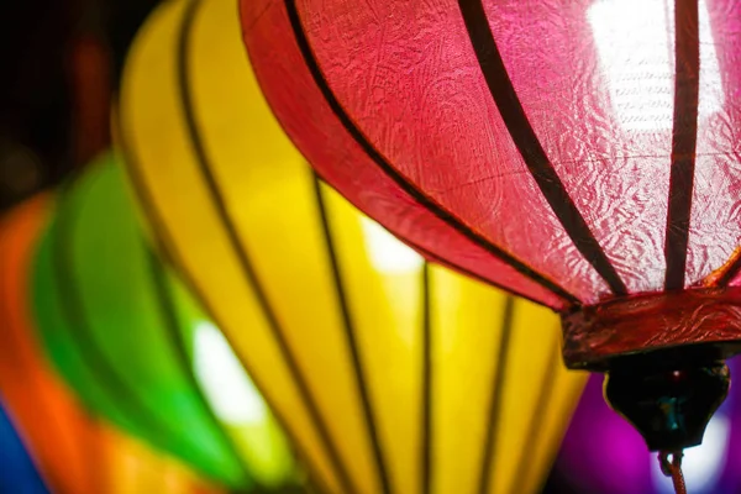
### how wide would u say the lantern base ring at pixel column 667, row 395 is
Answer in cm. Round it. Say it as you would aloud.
Six centimetres

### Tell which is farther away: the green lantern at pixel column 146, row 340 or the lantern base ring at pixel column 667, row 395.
The green lantern

